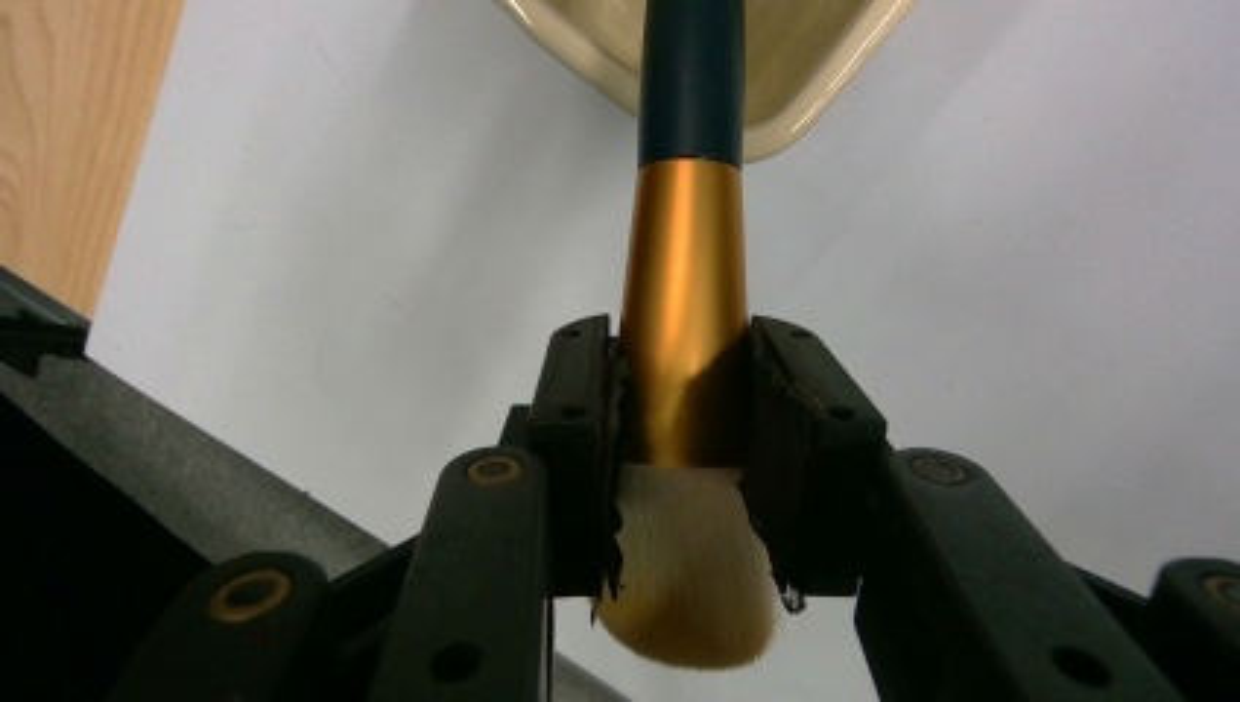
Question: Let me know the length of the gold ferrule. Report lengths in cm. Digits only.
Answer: 4.7

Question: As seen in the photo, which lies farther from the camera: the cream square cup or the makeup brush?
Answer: cream square cup

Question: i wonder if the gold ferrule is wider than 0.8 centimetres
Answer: yes

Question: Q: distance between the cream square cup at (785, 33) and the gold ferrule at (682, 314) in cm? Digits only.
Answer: 15.5

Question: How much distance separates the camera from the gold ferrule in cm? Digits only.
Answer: 9.8

